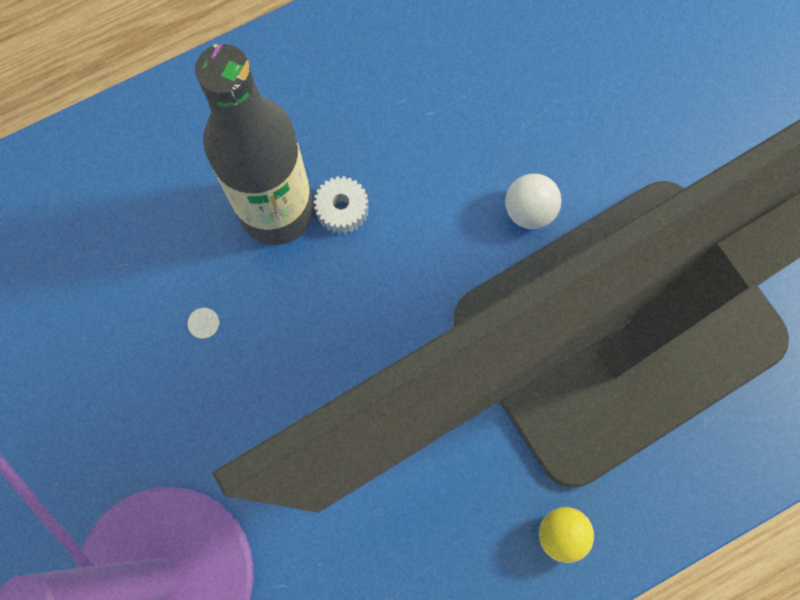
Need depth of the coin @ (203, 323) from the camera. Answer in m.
It's roughly 0.702m from the lens.
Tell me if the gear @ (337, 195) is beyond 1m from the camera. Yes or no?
no
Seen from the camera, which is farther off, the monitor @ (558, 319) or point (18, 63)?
Point (18, 63), by depth.
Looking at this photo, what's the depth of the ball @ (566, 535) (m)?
The camera is 0.629m from the ball @ (566, 535).
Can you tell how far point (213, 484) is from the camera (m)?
Looks like 0.674m.
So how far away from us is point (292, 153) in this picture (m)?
Approximately 0.594m.
